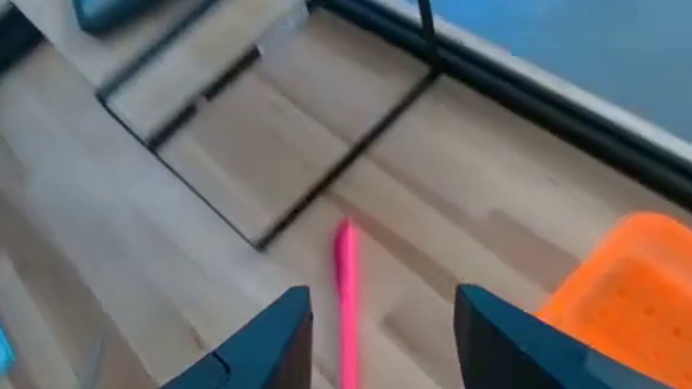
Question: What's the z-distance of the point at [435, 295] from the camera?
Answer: about 34.1 cm

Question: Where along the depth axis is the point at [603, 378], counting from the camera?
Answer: about 6.5 cm

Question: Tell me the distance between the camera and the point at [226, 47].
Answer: about 28.2 cm

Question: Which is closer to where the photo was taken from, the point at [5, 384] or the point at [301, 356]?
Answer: the point at [301, 356]

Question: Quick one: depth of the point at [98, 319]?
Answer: about 39.4 cm

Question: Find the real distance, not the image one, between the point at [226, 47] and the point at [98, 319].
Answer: about 24.4 cm

